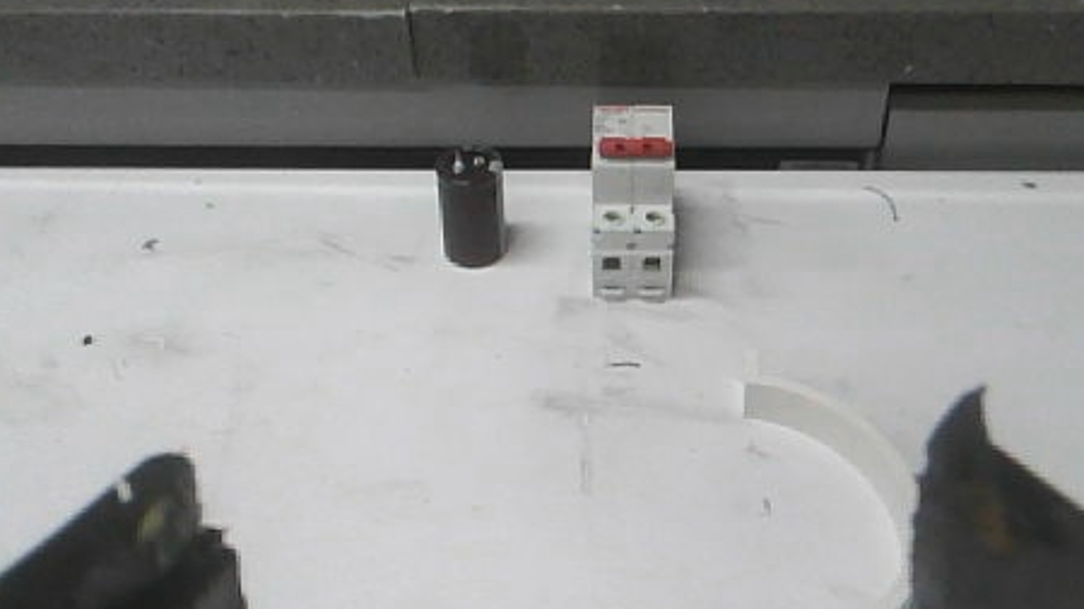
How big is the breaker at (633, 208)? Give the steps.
Actual size ≈ 8.3 cm
Opposite edges: (633, 107), (633, 297)
Apparent size = 297 - 107 = 190 px
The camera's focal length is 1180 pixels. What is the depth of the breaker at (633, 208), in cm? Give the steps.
Distance from the camera = focal length · actual size / apparent size = 1180 · 8.3 / 190 = 51.5 cm
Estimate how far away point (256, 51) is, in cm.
56.0
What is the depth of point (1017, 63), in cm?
53.6
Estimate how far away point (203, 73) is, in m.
0.570
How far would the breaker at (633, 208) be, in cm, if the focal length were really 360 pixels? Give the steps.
Distance from the camera = focal length · actual size / apparent size = 360 · 8.3 / 190 = 15.7 cm
